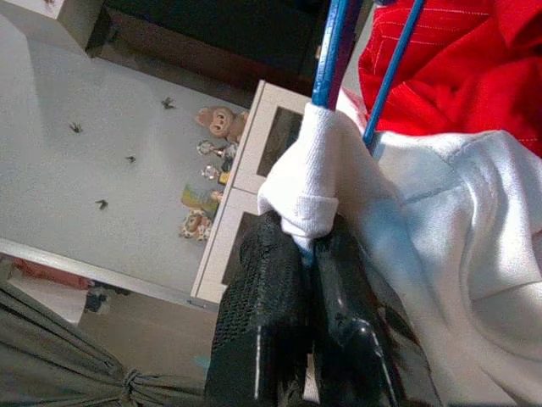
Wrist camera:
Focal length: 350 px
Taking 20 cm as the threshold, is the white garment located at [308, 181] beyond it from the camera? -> No.
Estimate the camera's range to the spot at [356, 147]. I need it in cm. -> 7.9 cm.
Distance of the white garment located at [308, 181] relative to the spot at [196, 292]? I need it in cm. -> 104.4 cm.
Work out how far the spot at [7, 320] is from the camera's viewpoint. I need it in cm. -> 118.8 cm.
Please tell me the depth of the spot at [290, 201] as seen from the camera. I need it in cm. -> 7.2 cm.
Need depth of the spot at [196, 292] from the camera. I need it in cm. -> 104.7 cm.
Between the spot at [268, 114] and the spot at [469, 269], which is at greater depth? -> The spot at [268, 114].
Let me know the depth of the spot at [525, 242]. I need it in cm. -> 9.6 cm.
